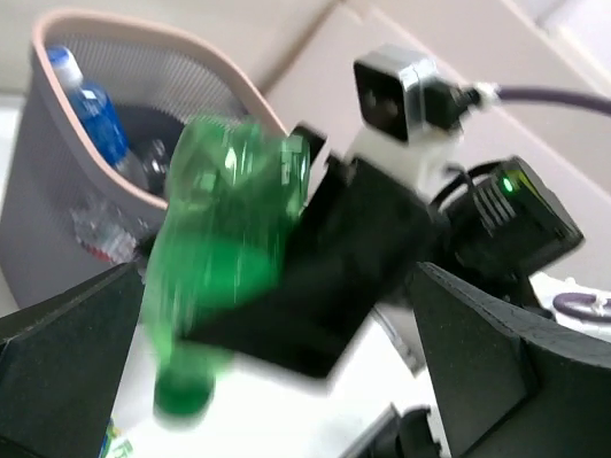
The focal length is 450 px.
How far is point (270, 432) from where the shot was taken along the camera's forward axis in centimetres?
62.2

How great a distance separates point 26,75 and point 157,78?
1.081 feet

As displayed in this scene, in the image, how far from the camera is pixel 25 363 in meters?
0.086

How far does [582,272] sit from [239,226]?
822 millimetres

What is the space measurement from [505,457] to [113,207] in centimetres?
32.3

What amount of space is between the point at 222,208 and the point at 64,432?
10.6 cm

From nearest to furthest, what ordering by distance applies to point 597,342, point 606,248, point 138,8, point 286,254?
point 597,342
point 286,254
point 138,8
point 606,248

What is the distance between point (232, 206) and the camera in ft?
0.620

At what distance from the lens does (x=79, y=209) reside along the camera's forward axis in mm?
366

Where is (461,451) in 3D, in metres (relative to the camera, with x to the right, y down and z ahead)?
(0.037, 0.053, 0.109)

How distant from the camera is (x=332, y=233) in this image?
8.29 inches

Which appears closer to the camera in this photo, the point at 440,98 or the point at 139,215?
the point at 440,98

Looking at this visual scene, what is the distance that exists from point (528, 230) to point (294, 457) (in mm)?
510

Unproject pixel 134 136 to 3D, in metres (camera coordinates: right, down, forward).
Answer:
(-0.220, -0.120, 0.568)

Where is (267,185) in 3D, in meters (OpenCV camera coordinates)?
(-0.017, -0.019, 0.193)

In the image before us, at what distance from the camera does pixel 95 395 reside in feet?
0.378

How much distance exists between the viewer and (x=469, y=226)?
0.256 metres

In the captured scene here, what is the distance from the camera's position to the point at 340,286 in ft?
0.642

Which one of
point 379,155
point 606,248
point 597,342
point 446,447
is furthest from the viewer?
point 606,248

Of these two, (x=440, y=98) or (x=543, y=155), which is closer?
(x=440, y=98)

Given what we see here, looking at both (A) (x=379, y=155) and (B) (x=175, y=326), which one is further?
(A) (x=379, y=155)

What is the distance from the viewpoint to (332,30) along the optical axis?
99.9cm

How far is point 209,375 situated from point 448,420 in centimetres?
11.4
